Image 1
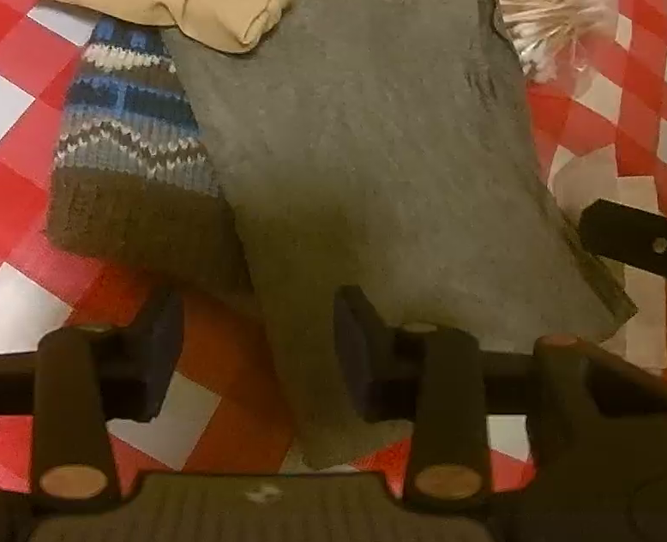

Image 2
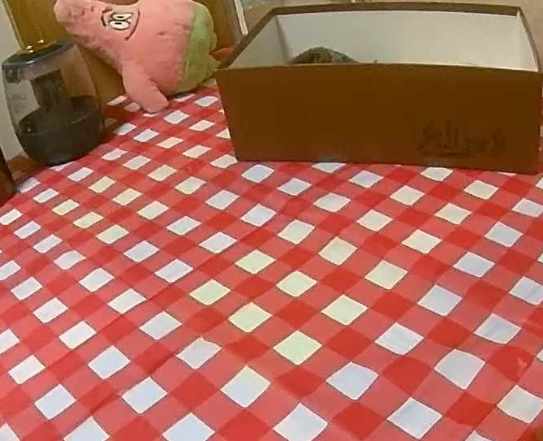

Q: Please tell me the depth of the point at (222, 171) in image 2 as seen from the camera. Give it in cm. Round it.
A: 70 cm, roughly.
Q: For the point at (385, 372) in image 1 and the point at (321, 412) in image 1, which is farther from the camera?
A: The point at (321, 412) in image 1 is farther.
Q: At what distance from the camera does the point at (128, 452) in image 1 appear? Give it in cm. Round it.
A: The camera is 18 cm from the point at (128, 452) in image 1.
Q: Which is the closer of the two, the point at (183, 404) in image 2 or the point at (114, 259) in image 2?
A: The point at (183, 404) in image 2, I think.
